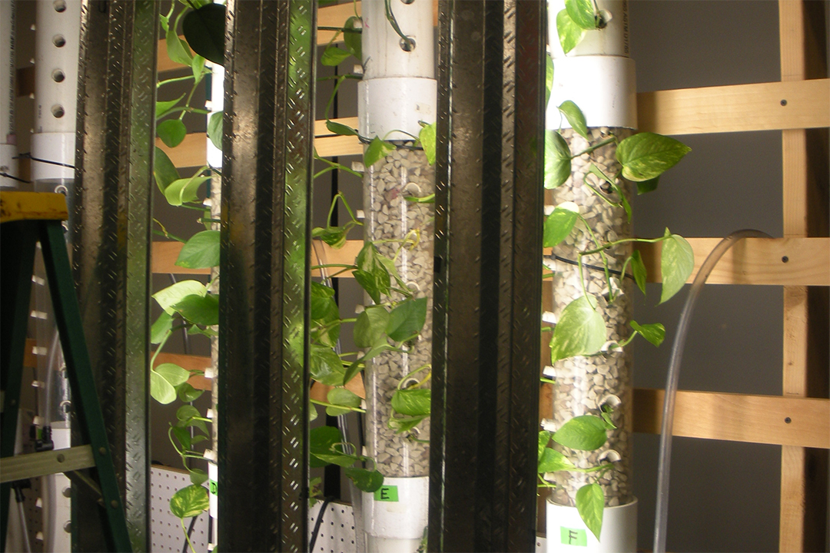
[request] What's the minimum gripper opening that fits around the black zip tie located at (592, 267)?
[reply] The breadth of the black zip tie located at (592, 267) is about 0.6 cm.
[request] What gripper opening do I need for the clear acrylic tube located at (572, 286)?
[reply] In reality, the clear acrylic tube located at (572, 286) is 8.9 cm wide.
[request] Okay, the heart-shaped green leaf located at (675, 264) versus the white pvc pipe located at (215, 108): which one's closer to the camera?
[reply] Comparing the heart-shaped green leaf located at (675, 264) with the white pvc pipe located at (215, 108), the nearer to the camera is the heart-shaped green leaf.
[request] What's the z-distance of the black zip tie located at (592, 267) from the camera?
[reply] The camera is separated from the black zip tie located at (592, 267) by 116.2 cm.
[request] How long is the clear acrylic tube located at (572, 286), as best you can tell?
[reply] The estimate for the length of the clear acrylic tube located at (572, 286) is 48.1 cm.
